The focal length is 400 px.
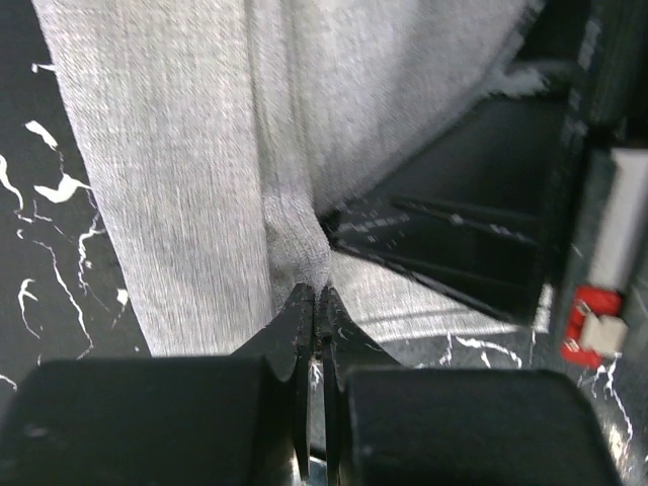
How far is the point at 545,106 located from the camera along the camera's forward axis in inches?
3.69

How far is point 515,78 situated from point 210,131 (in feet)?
0.320

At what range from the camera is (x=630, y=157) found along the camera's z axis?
74 millimetres

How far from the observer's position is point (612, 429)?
209mm

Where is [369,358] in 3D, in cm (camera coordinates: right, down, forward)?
(0.9, 2.3, 8.2)

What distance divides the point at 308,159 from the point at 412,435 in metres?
0.127

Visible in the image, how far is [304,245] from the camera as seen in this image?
0.153 meters

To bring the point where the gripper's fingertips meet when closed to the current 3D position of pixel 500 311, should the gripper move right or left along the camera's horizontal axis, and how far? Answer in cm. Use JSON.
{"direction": "right", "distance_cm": 5.1}

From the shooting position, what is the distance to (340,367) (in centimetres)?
7.5

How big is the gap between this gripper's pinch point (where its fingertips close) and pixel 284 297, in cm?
2.2

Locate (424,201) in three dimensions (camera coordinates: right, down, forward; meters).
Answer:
(0.030, -0.014, 0.121)

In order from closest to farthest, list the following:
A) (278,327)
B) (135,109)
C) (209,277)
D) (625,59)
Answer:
(625,59) < (278,327) < (135,109) < (209,277)

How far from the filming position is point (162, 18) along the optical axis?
12.6 centimetres

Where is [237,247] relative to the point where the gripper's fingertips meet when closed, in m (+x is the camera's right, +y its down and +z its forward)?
(-0.032, -0.019, 0.005)

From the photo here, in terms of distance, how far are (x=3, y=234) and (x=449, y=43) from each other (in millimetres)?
182

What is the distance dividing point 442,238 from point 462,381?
0.090 metres

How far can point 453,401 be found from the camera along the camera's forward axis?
32mm

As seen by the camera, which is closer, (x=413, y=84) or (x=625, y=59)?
(x=625, y=59)

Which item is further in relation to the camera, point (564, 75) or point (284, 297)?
point (284, 297)

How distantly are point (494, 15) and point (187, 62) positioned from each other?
105mm

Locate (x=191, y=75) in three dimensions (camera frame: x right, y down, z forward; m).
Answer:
(-0.045, -0.058, 0.132)

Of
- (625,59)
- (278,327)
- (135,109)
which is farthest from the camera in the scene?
(135,109)

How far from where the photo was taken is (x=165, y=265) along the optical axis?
6.13 inches

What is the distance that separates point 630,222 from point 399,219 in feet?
0.206

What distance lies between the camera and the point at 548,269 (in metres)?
0.097

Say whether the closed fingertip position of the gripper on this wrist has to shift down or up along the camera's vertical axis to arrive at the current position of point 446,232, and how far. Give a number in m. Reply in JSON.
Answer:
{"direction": "up", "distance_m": 0.024}

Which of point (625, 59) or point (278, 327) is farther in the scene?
point (278, 327)
